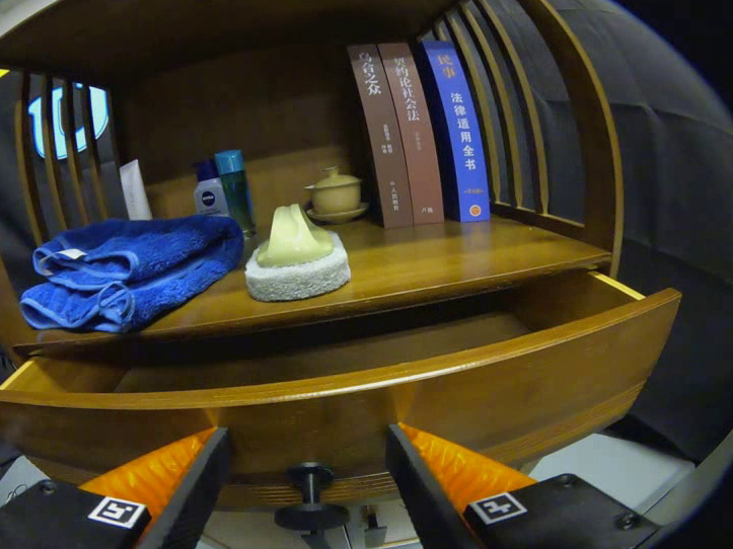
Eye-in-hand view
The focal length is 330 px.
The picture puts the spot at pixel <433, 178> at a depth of 37.0 cm.
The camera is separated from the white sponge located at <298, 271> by 20.5 cm.
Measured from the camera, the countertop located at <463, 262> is 24.6 cm away.
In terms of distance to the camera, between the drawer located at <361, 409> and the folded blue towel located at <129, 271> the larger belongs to the folded blue towel.
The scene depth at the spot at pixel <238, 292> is 23.6 cm.
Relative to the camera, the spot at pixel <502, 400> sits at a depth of 14.0 cm.
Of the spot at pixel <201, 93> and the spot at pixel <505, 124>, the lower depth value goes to the spot at pixel <505, 124>.
